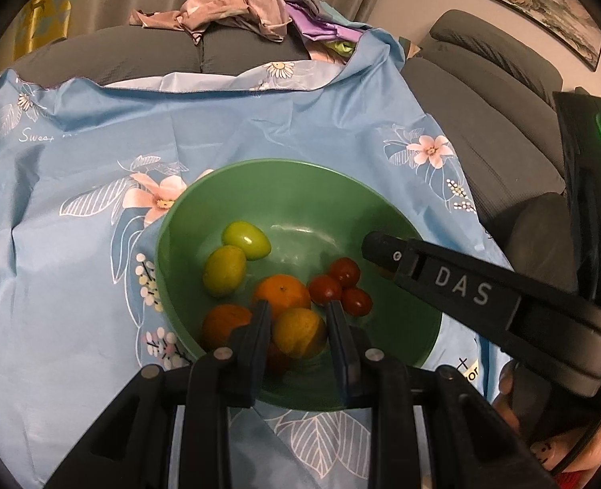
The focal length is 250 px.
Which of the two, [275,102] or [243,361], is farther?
[275,102]

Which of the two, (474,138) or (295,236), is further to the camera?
(474,138)

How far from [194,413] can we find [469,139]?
72.7cm

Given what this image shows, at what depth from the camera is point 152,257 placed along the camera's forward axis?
0.538ft

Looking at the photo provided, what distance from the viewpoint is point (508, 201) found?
43.7 cm

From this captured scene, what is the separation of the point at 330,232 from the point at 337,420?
0.181 metres

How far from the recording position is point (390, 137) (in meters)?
0.517

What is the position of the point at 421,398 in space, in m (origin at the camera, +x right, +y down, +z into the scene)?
(0.041, 0.052, 0.063)

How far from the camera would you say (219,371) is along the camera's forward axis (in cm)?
6.9

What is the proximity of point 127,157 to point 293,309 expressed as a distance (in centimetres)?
31.6

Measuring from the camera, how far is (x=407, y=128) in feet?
1.752

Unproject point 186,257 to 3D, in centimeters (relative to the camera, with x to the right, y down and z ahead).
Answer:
(-8.4, 0.9, 16.7)

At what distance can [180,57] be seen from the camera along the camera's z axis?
348 millimetres

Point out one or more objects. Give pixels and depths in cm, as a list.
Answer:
- yellow fruit [299, 331]: 11.1 cm
- green bowl [301, 177]: 22.7 cm

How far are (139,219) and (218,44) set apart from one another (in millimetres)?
454

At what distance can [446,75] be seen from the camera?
555 mm

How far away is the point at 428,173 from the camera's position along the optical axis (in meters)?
0.469

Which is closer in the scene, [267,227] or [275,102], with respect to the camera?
[267,227]
